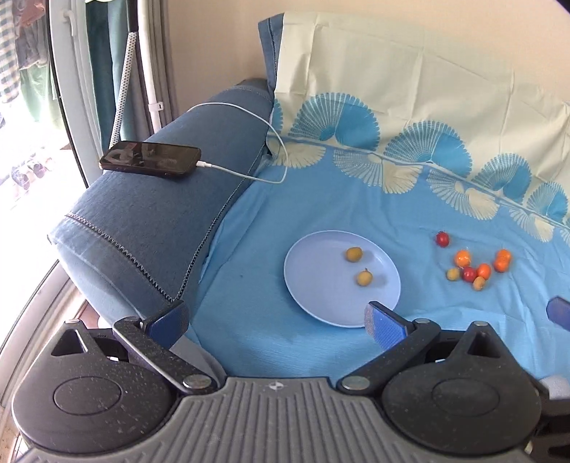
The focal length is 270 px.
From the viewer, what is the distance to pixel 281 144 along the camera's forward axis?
0.73 meters

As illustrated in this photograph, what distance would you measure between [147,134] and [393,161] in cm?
83.3

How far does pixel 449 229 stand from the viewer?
557 mm

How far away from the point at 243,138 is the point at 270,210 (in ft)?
0.56

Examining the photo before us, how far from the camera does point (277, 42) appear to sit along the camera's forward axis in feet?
2.09

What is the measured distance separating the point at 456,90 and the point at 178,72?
993 mm

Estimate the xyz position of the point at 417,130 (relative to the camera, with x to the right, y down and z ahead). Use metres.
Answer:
(0.377, -0.287, 0.660)

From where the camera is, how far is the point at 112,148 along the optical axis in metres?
0.37

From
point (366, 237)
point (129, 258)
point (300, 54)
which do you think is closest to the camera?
point (129, 258)

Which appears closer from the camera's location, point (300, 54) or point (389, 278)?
point (389, 278)

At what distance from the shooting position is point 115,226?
28.0 cm

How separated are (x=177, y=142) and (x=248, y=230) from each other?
21.2 centimetres

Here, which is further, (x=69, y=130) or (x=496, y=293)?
(x=69, y=130)

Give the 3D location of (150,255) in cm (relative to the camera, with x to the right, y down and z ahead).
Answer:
(-16.2, 2.9, 29.8)

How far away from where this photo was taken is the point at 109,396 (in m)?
0.04

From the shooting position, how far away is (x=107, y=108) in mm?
723

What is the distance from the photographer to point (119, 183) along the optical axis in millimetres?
326

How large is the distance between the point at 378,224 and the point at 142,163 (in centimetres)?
46.3

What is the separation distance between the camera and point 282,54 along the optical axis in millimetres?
637

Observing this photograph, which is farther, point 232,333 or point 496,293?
point 496,293

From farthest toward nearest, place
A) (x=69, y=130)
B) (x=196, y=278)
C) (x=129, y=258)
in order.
(x=69, y=130) → (x=196, y=278) → (x=129, y=258)

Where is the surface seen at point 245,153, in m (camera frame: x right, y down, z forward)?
(-0.084, -0.169, 0.566)

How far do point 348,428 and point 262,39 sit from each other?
2.826 ft
